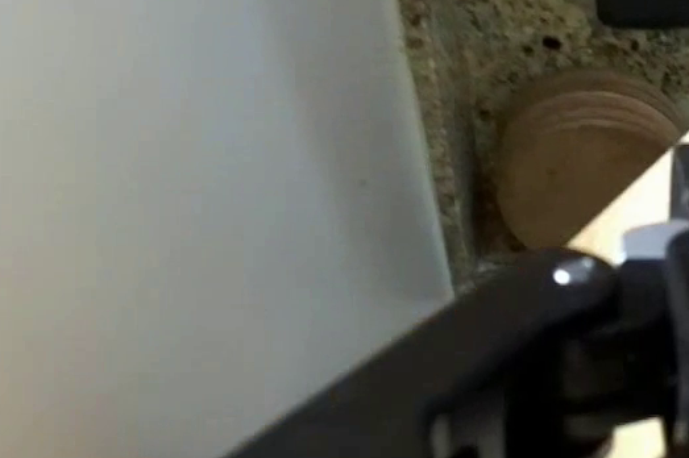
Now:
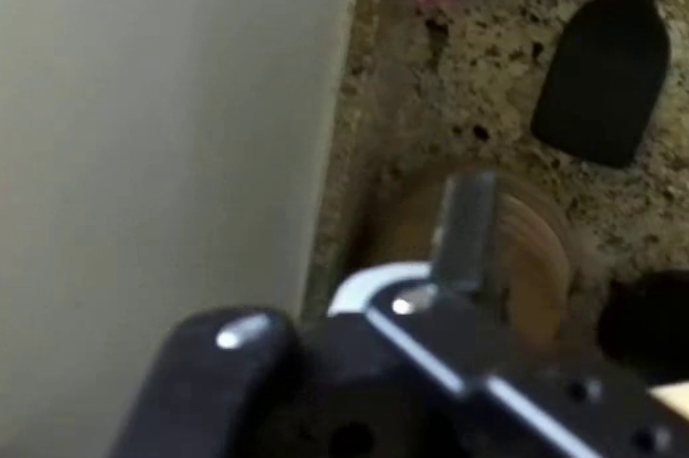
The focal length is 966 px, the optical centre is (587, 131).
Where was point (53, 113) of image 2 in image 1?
[167, 122]
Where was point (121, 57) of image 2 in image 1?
[206, 51]
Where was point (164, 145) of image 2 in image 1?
[274, 133]
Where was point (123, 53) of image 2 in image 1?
[205, 46]
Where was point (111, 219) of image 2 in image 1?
[255, 218]
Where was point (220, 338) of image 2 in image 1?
on the gripper
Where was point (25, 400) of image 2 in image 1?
[246, 413]
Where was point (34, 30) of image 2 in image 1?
[121, 39]
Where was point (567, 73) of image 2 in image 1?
out of view
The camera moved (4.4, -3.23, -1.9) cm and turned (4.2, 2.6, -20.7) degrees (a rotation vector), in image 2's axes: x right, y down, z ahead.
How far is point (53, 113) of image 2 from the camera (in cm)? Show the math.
In image 1: (167, 122)
Lens distortion: small
With the camera's turn undone = (167, 122) rotated by (-4.2, -2.6, 20.7) degrees = (135, 33)
Disparity in x = 135 - 53 = 82 px
Pixels from centre = 135 - 587 = -452 px
Depth = (focal length * move right - pixels from centre * move ahead) / disparity = (966 * 4.4 - (-452) * (-1.9)) / 82 = (4250.4 - 858.8) / 82 = 3391.6 / 82 = 41.4 cm
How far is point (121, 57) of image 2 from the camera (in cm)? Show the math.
In image 1: (206, 51)
Lens distortion: small
With the camera's turn undone = (206, 51) rotated by (-4.2, -2.6, 20.7) degrees = (200, -19)
Disparity in x = 200 - 121 = 79 px
Pixels from centre = 200 - 587 = -387 px
Depth = (focal length * move right - pixels from centre * move ahead) / disparity = (966 * 4.4 - (-387) * (-1.9)) / 79 = (4250.4 - 735.3) / 79 = 3515.1 / 79 = 44.5 cm
